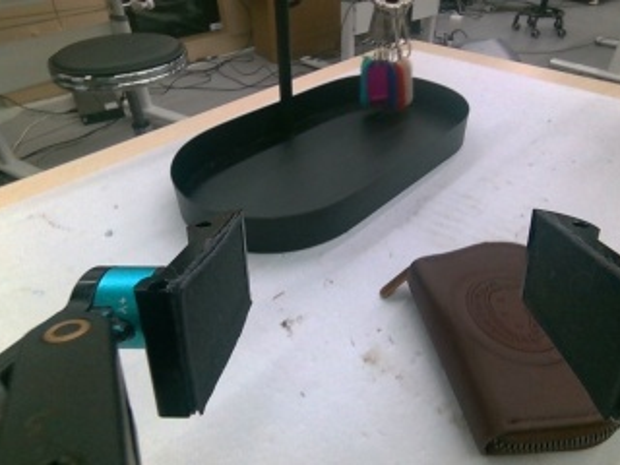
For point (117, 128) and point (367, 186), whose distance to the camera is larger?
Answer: point (117, 128)
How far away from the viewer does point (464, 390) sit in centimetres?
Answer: about 18.0 cm
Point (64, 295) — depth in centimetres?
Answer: about 26.6 cm
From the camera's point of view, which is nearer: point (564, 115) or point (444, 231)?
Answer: point (444, 231)
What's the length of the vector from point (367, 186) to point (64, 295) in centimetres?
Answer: about 20.1 cm
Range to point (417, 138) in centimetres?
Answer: about 39.9 cm
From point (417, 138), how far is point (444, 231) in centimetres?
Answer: about 14.1 cm
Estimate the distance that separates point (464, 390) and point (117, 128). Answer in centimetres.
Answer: about 202.0 cm
